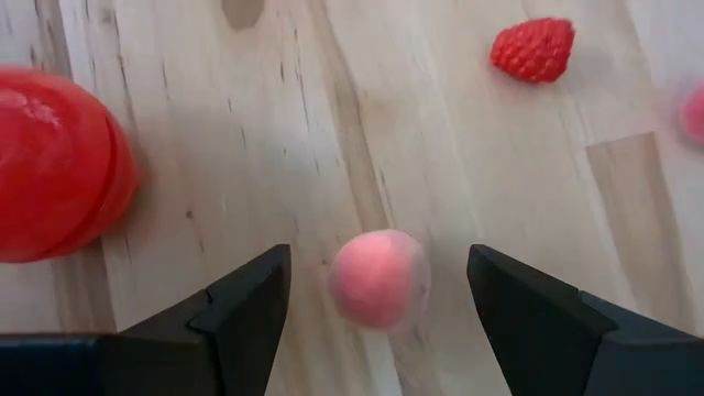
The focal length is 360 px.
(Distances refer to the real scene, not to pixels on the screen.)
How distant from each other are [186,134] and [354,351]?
97 millimetres

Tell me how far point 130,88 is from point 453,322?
14.3 cm

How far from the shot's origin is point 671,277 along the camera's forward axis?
13.5 centimetres

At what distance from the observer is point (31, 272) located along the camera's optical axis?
0.383ft

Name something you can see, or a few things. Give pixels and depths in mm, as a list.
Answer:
- small pink ball (380,278): 105 mm

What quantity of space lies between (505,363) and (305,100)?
0.10m

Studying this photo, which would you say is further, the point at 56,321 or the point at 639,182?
the point at 639,182

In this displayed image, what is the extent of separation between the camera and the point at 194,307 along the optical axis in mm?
66

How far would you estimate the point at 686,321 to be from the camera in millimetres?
134

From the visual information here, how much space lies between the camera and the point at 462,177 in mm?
133

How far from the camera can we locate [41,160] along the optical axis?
0.09 metres

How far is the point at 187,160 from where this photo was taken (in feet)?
0.41

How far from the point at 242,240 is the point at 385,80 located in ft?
0.26

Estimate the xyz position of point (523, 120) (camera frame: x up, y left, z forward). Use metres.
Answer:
(0.031, -0.066, 0.138)

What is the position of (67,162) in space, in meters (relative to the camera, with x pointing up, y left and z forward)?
(0.010, 0.074, 0.091)

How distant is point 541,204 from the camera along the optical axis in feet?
0.44
